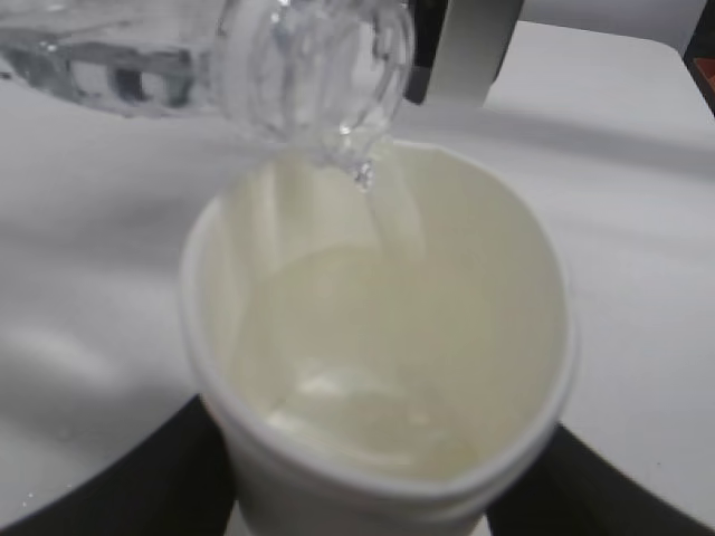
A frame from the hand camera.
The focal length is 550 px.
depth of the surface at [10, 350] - 20.6 centimeters
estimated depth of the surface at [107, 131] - 34.3 centimeters
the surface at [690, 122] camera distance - 41.0 centimeters
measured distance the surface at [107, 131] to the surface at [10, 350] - 17.7 centimeters
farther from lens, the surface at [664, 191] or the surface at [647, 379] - The surface at [664, 191]
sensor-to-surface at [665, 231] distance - 29.6 centimeters
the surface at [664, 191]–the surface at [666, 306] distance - 10.9 centimeters
